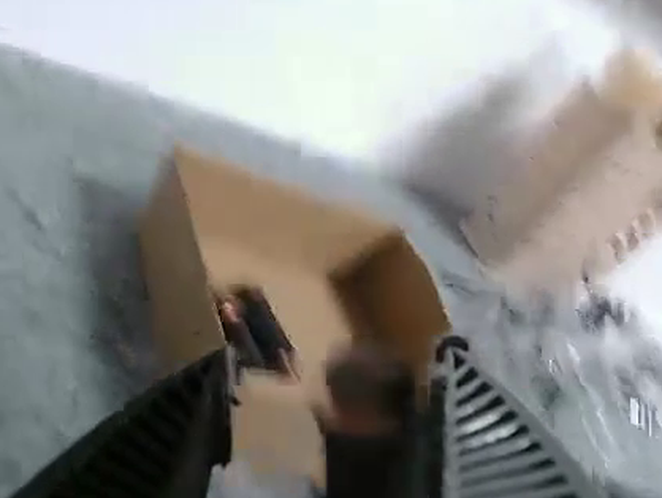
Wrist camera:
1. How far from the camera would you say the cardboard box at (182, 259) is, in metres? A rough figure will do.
0.31
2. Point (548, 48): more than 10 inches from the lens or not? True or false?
True.
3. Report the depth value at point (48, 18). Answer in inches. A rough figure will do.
17
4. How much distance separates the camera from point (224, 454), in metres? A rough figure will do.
0.12
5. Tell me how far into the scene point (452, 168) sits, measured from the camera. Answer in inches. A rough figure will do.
26
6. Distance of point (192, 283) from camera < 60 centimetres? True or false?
True.
